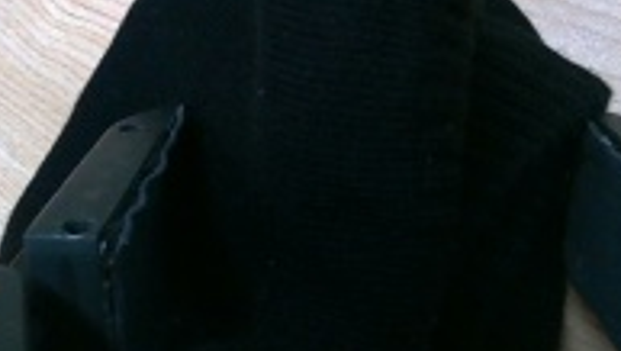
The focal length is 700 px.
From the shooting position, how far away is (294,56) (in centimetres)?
8.3

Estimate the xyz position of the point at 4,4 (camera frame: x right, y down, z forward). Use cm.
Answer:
(-6.6, -3.7, 15.0)

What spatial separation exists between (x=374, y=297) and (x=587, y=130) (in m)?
0.033

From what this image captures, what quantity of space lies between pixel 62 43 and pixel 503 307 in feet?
0.338

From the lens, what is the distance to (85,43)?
14.3cm

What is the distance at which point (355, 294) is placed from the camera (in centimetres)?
8.5

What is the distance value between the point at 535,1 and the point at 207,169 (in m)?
0.064

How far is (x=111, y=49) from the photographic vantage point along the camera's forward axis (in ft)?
0.389

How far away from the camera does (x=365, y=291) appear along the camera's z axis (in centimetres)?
8.4

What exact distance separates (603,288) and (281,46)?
4.9 cm

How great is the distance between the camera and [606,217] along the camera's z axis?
0.083m

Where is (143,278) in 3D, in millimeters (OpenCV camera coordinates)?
(-18, 11, 77)

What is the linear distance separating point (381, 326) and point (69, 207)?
0.125 feet

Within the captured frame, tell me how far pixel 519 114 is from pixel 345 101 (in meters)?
0.023

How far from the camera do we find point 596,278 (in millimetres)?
86

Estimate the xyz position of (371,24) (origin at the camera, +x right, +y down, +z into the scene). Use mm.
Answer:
(7, -18, 81)

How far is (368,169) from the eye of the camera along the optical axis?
8.3 cm

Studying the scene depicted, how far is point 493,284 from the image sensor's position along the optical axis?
90mm
